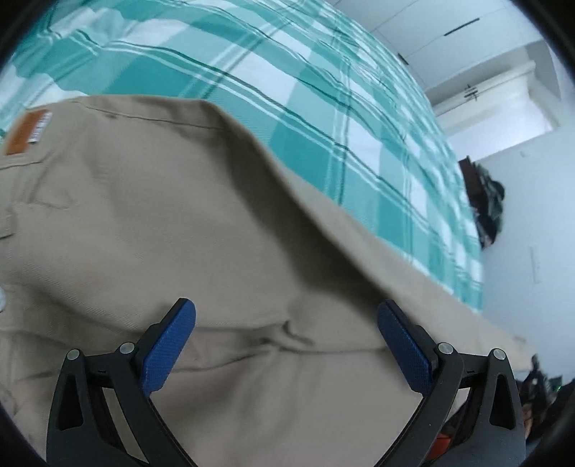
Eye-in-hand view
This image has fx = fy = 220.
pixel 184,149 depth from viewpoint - 152 mm
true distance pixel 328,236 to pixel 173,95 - 190 mm
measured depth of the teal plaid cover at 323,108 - 263 mm
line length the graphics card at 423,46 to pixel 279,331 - Not in frame
